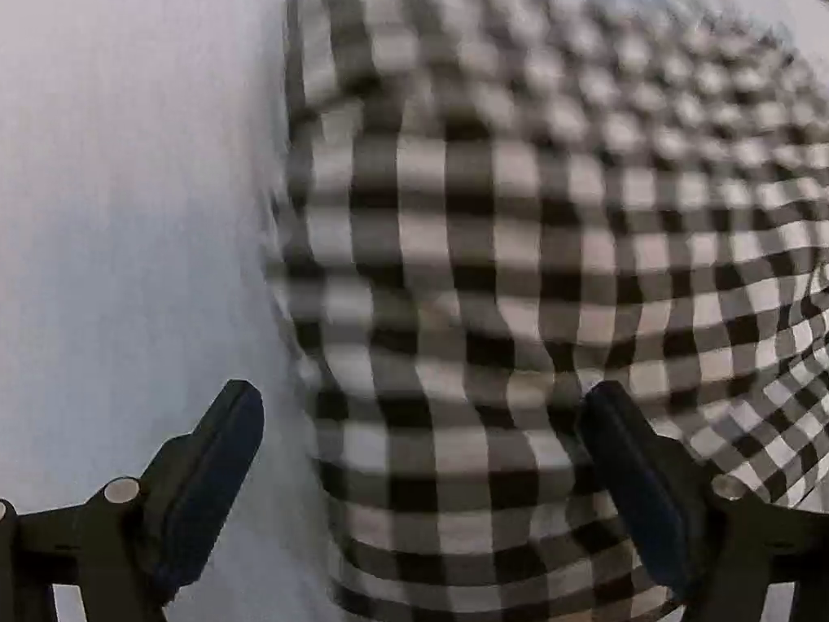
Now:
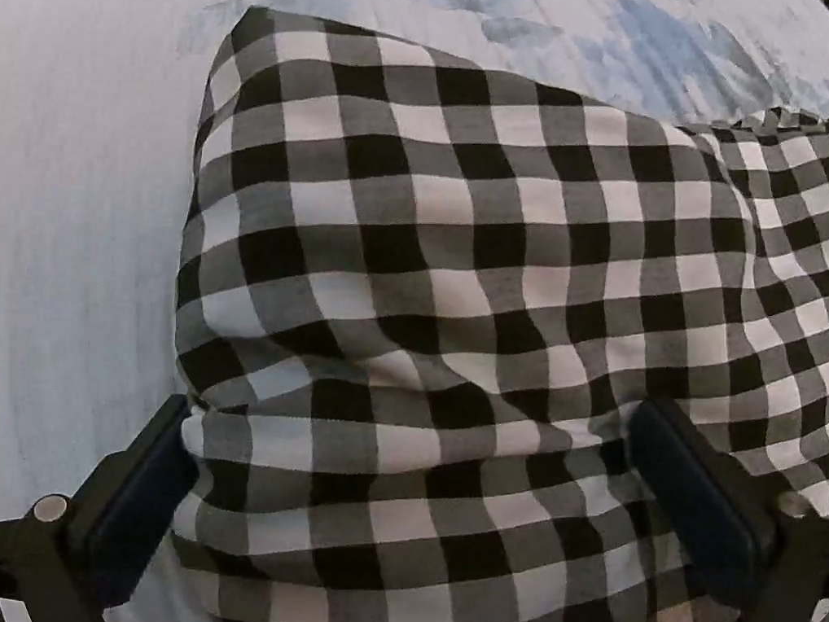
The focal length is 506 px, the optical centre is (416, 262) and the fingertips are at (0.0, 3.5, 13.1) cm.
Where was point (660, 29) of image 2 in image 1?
out of view
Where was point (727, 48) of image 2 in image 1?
out of view
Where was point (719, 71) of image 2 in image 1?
[676, 6]
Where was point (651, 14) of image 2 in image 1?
out of view
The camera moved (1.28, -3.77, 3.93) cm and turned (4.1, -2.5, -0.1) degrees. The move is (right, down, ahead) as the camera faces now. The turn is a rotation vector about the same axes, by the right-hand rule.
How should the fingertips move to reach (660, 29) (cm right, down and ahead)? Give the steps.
In image 1: out of view, so can't triangulate
Depth ≈ 21.5 cm
Right of the camera ≈ 12.4 cm
Down from the camera ≈ -11.8 cm
From the fingertips = (right, down, depth) − fingertips = (12.4, -11.8, 21.5) − (0.0, 3.5, 13.1) = (12.4, -15.3, 8.4) cm
Between the fingers? no
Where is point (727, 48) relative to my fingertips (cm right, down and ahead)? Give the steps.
In image 1: out of view, so can't triangulate
Depth ≈ 22.6 cm
Right of the camera ≈ 17.5 cm
Down from the camera ≈ -12.1 cm
From the fingertips = (right, down, depth) − fingertips = (17.5, -12.1, 22.6) − (0.0, 3.5, 13.1) = (17.5, -15.6, 9.5) cm
Between the fingers? no
